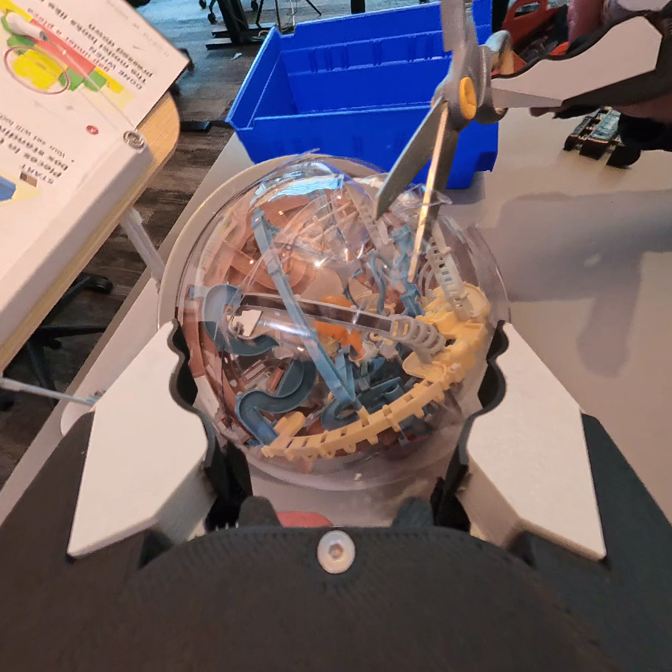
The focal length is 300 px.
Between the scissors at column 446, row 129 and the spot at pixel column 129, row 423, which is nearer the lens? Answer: spot at pixel column 129, row 423
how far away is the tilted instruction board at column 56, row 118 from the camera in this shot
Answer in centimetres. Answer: 20.0
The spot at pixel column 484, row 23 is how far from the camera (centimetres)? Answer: 38.3
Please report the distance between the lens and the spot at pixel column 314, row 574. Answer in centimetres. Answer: 4.6
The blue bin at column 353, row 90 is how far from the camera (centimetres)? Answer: 46.5
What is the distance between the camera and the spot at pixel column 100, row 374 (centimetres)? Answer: 33.7
